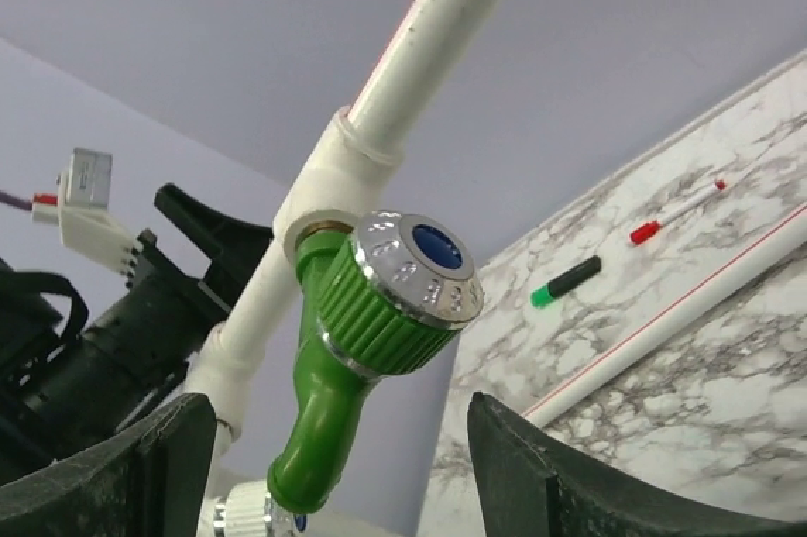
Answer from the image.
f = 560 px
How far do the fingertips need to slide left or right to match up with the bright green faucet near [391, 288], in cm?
Roughly 1.3 centimetres right.

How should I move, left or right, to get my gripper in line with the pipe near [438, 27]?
The answer is right.

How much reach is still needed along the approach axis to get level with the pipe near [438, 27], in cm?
11.1 centimetres forward.

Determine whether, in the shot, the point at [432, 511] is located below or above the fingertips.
In the shot, the point at [432, 511] is below the fingertips.

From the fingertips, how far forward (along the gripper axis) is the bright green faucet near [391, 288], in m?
0.008 metres forward.

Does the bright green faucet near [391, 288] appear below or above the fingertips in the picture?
In the picture, the bright green faucet near [391, 288] is above the fingertips.

